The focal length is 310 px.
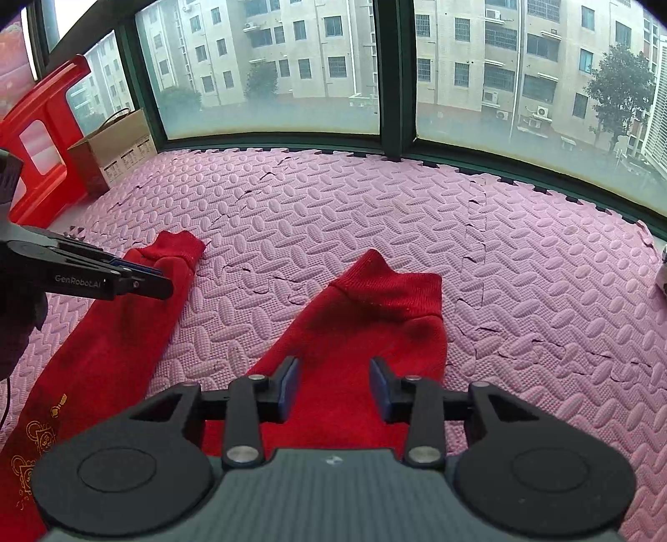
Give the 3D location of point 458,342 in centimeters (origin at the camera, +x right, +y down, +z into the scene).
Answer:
(9.3, 4.0, 21.5)

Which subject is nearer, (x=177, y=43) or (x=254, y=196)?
(x=254, y=196)

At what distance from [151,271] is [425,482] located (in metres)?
0.258

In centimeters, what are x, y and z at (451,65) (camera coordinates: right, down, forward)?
(17.3, -32.7, 34.2)

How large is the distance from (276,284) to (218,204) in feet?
0.634

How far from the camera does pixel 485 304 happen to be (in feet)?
0.773

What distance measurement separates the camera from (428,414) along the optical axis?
7.3cm

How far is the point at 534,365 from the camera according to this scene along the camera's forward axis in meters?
0.192

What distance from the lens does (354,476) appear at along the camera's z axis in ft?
0.160

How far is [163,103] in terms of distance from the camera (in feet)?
1.895

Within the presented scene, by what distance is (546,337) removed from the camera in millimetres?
205

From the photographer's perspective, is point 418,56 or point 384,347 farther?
point 418,56

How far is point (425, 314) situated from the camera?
209mm

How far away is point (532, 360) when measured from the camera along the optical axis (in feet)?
0.639

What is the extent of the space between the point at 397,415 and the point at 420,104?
471 mm

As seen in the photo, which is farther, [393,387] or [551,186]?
[551,186]

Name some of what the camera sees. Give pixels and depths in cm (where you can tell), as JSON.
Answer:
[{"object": "cardboard box", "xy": [117, 146], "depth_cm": 52.1}, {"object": "red plastic stool", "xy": [42, 138]}]

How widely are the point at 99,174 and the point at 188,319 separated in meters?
0.545
